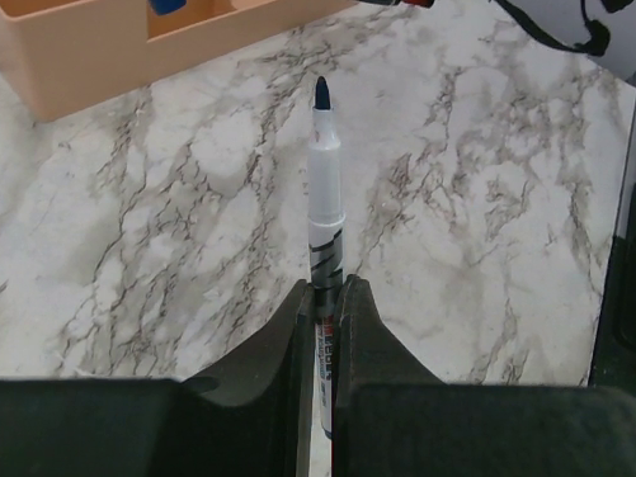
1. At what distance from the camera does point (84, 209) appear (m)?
0.330 meters
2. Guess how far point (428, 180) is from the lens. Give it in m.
0.419 meters
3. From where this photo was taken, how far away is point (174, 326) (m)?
0.311 meters
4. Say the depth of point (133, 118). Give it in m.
0.371 meters
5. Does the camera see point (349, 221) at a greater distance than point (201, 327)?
Yes
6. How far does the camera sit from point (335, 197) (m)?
0.123 meters
